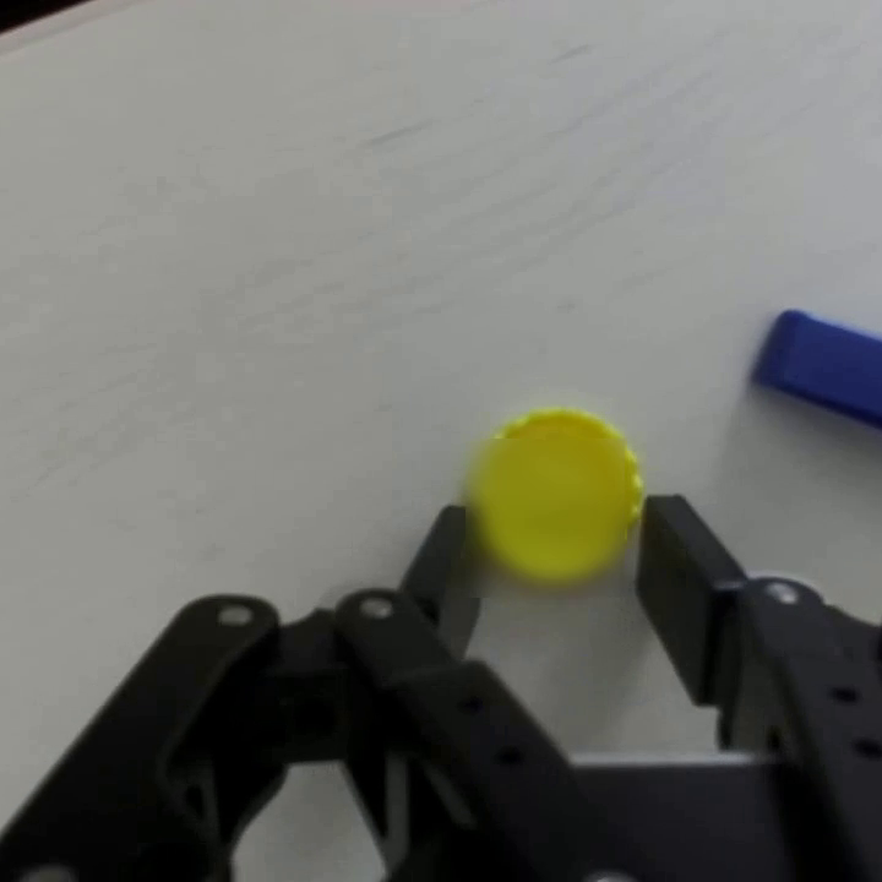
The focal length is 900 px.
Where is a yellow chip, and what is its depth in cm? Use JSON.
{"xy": [553, 482], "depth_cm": 16.4}
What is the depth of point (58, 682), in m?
0.161
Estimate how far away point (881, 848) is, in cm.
7.4
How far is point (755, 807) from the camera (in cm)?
8.9
